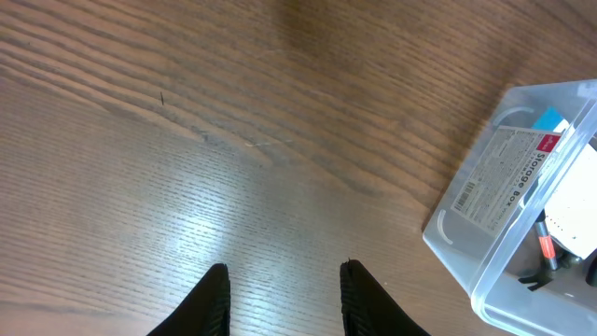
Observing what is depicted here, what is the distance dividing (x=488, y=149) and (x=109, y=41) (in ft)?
1.04

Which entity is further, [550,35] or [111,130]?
[550,35]

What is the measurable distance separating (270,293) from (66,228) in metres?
0.19

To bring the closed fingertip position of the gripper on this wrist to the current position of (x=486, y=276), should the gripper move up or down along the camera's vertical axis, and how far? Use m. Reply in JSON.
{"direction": "down", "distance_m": 0.038}

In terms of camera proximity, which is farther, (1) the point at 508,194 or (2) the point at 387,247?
(2) the point at 387,247

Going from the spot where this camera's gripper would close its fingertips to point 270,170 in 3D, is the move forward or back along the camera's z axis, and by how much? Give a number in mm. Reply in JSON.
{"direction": "forward", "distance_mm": 170}

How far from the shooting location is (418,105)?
0.27 m

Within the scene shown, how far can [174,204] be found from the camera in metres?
0.26

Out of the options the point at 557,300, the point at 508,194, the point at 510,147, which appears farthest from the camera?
the point at 557,300

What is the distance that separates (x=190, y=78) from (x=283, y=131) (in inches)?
3.32

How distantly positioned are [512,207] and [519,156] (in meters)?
0.04

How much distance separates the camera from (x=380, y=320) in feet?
0.21

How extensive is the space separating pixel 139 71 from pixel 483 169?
28.9 cm

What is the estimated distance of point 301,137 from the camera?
261 millimetres

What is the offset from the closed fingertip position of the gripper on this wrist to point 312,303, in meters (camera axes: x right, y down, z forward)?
(0.013, 0.101, 0.208)

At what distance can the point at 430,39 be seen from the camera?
10.02 inches

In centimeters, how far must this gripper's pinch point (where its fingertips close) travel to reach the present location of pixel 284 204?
18.0

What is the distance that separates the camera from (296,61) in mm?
246

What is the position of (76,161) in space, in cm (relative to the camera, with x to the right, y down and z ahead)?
(-18.3, -0.6, 24.4)

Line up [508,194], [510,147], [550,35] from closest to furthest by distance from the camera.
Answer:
[508,194]
[510,147]
[550,35]

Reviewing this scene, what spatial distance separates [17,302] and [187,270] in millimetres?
151

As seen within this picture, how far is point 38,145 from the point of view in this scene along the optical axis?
23.8 centimetres

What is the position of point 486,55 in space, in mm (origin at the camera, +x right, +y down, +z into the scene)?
(163, -100, 263)

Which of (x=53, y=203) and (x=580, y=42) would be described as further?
(x=580, y=42)

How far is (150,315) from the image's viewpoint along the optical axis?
28.6 cm

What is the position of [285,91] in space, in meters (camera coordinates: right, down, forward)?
(-0.012, -0.064, 0.251)

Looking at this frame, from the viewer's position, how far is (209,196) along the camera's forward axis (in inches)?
10.41
